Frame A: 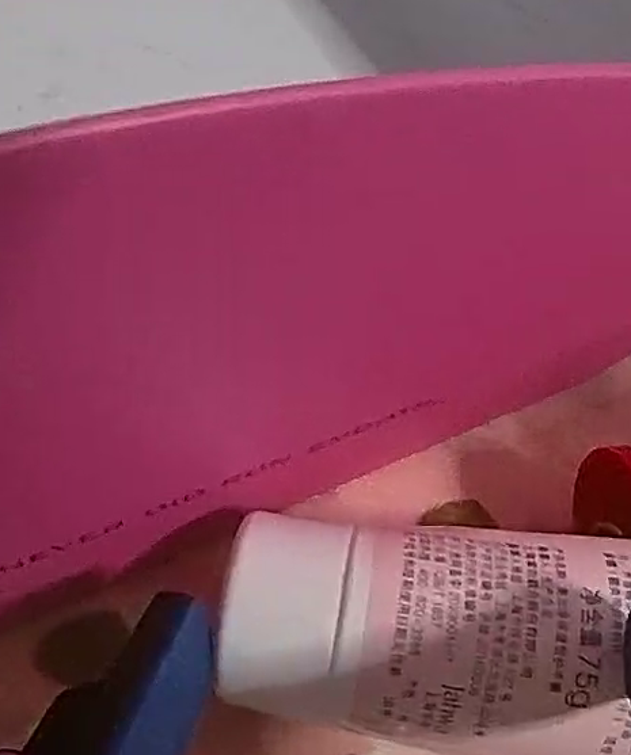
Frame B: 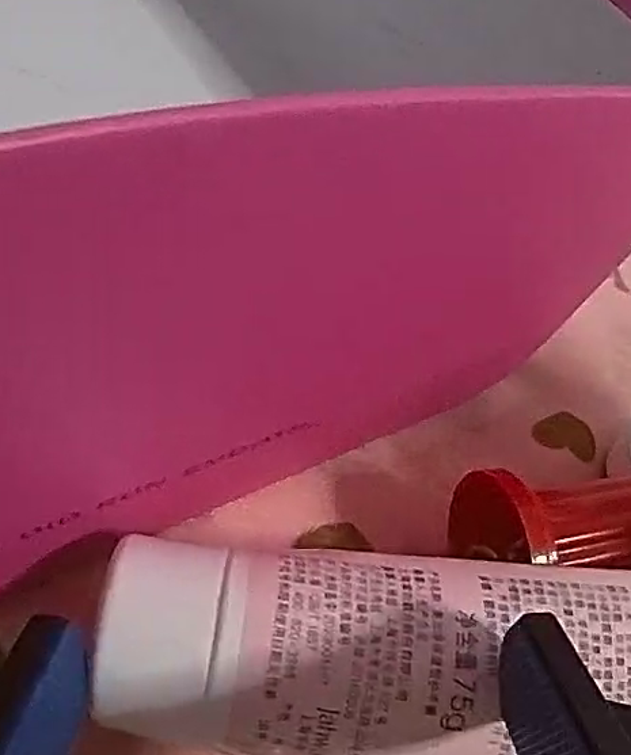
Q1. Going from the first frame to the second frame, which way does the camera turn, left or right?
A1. right

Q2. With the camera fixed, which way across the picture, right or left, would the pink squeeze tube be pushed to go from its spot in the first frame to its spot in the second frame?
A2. left

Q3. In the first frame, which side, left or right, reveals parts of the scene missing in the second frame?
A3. left

